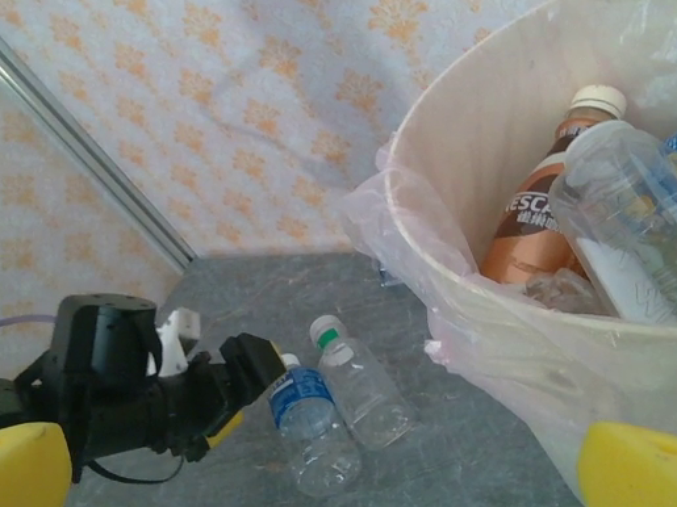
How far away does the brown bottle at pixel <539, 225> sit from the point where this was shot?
approximately 29.1 centimeters
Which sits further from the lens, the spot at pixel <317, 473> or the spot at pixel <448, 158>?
the spot at pixel <317, 473>
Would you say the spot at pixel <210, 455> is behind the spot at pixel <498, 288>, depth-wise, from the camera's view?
yes
